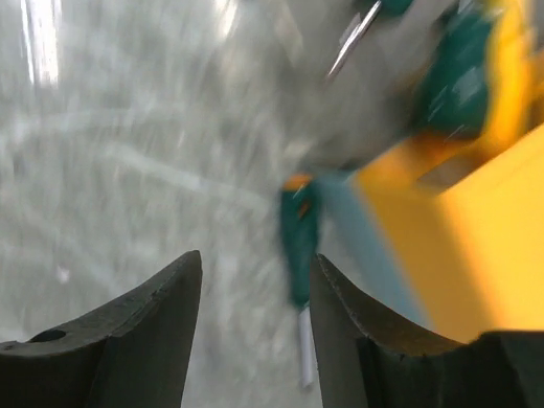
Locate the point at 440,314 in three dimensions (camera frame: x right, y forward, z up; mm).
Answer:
(80, 194, -52)

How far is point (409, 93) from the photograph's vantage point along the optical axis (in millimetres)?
288

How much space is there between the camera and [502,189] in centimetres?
14.2

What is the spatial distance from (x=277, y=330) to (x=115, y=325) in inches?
8.66

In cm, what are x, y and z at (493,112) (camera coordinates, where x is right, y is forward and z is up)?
(10.3, 19.1, 4.3)

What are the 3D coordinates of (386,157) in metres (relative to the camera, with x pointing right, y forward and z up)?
(0.057, 0.206, 0.023)

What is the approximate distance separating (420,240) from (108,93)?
0.19 metres

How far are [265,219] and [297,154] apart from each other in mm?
48

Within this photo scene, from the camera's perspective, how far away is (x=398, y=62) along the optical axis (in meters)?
0.28

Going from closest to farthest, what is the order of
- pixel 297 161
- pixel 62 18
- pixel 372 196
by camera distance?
pixel 372 196 → pixel 62 18 → pixel 297 161

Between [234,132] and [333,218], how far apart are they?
0.09 meters

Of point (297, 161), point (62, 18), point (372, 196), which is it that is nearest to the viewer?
point (372, 196)

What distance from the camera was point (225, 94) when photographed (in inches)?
10.12

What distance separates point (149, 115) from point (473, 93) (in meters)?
0.18

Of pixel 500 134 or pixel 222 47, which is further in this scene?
pixel 222 47

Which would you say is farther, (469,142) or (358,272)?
(358,272)

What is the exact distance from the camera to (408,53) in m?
0.28

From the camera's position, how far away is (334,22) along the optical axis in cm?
26.8

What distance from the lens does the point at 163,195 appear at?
0.840 feet

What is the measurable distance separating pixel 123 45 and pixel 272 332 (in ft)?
0.68

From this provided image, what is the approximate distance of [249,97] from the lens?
261 mm

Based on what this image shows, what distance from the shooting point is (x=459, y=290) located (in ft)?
0.54

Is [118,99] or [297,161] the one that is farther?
[297,161]
